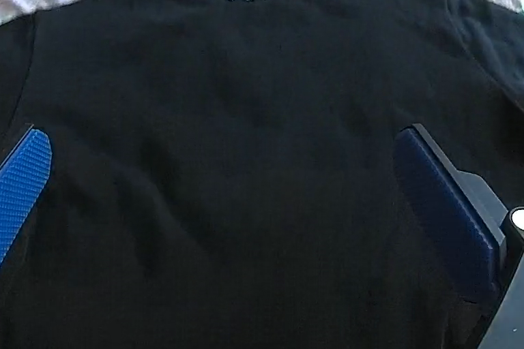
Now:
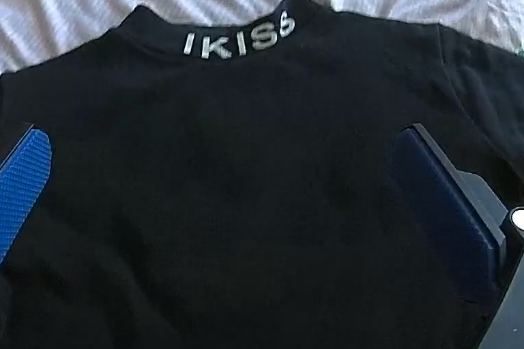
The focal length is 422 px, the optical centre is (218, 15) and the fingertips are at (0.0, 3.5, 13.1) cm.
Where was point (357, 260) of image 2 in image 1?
[376, 184]
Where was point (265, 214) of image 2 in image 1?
[289, 137]
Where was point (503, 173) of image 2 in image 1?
[508, 109]
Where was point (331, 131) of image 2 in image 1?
[348, 65]
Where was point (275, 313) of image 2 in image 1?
[299, 233]
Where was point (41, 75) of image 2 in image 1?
[73, 12]
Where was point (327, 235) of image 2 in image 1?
[347, 160]
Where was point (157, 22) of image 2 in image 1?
out of view
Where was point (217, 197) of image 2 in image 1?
[243, 120]
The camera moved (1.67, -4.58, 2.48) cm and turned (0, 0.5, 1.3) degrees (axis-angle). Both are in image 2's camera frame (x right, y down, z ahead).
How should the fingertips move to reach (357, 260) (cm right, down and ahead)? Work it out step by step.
Match in image 1: (376, 184)
Lens distortion: too large to triangulate
Estimated depth ≈ 21.8 cm
Right of the camera ≈ 8.5 cm
Down from the camera ≈ 15.1 cm
From the fingertips = (right, down, depth) - fingertips = (8.5, 15.1, 21.8) - (0.0, 3.5, 13.1) = (8.5, 11.6, 8.7) cm
Would closing now pinch that exact spot? no
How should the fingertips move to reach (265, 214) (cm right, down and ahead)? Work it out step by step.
Match in image 1: (289, 137)
Lens distortion: too large to triangulate
Estimated depth ≈ 23.8 cm
Right of the camera ≈ 2.9 cm
Down from the camera ≈ 12.2 cm
From the fingertips = (right, down, depth) - fingertips = (2.9, 12.2, 23.8) - (0.0, 3.5, 13.1) = (2.9, 8.7, 10.7) cm
Would closing now pinch that exact spot? no
